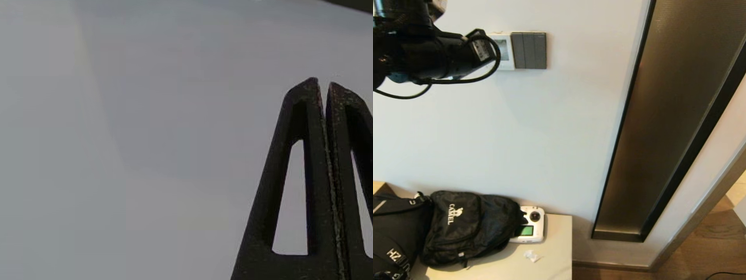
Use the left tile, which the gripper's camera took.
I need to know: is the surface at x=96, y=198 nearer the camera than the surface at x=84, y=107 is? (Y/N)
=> N.
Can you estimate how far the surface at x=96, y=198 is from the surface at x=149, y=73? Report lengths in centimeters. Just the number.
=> 14.7
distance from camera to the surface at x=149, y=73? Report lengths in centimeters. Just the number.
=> 27.9
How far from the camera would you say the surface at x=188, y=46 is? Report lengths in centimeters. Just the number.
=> 26.0
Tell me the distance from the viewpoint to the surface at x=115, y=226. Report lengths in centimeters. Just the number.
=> 43.7
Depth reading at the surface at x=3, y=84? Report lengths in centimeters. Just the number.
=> 28.7
